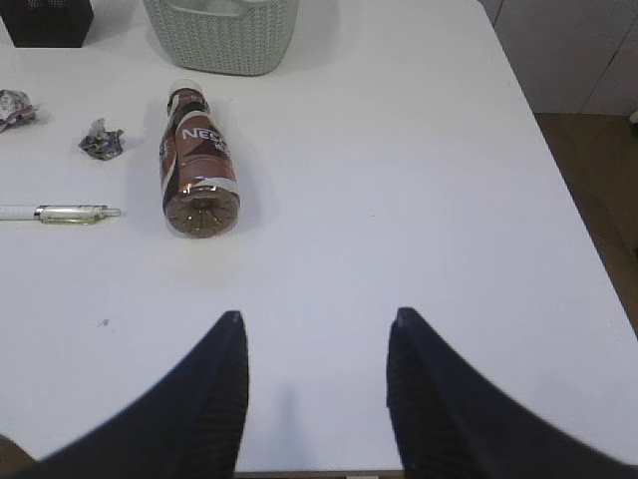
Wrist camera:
sideways and vertical correction to aim the gripper at the woven basket located at (221, 45)? Tell me briefly.
Answer:
87 mm left and 29 mm up.
Is the target, the Nescafe coffee bottle located at (199, 165), left or right of where the fingers are? Tell me briefly.
Answer:
My answer: left.
After a 200 mm push forward along its pointing axis, is the end effector still shy of the woven basket located at (221, 45)? Write 1 for yes and 0 for no.
Answer:
1
How much does the wrist need to advance for the fingertips to be even with the Nescafe coffee bottle located at (199, 165)? Tell me briefly.
Answer:
Still 256 mm.
